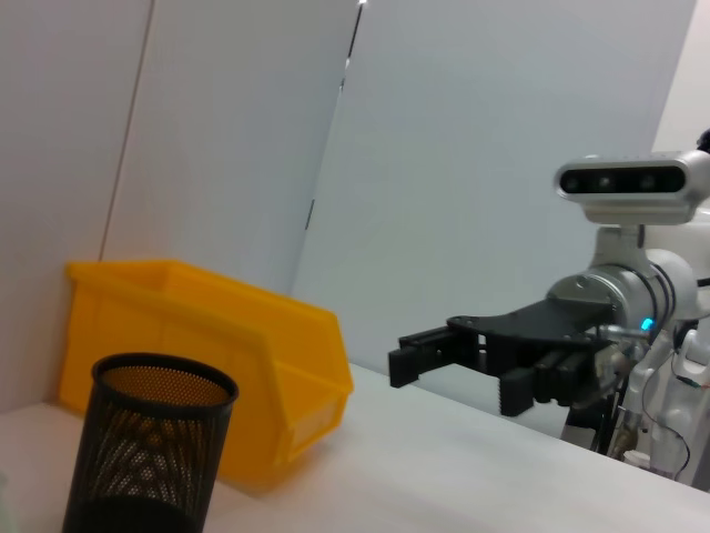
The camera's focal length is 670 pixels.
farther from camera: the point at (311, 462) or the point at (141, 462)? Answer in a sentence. Checking the point at (311, 462) against the point at (141, 462), the farther from the camera turns out to be the point at (311, 462).
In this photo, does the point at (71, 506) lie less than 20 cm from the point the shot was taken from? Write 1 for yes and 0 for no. 0
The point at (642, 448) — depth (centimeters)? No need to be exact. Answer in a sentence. In camera coordinates, the point at (642, 448) has a depth of 235 cm.
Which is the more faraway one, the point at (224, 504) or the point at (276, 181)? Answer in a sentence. From the camera's viewpoint, the farther of the point at (224, 504) and the point at (276, 181) is the point at (276, 181).
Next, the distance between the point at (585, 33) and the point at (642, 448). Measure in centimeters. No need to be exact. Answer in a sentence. The point at (642, 448) lies at a distance from the point at (585, 33) of about 192 cm.
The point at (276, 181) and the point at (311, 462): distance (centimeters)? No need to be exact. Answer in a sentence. As the crow flies, the point at (276, 181) to the point at (311, 462) is 38 cm.
